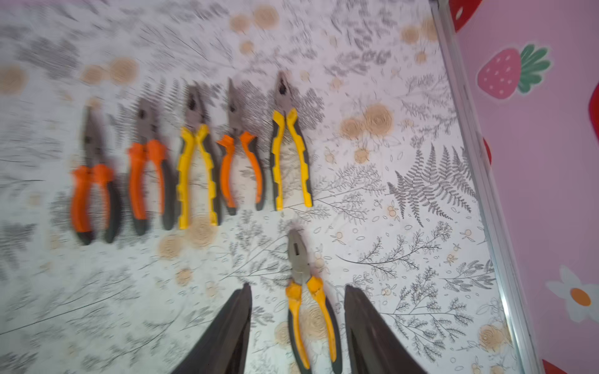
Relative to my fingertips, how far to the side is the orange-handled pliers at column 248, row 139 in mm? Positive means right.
-59
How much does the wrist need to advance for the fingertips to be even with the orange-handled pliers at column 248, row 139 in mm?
192
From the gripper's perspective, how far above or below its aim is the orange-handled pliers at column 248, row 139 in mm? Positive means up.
17
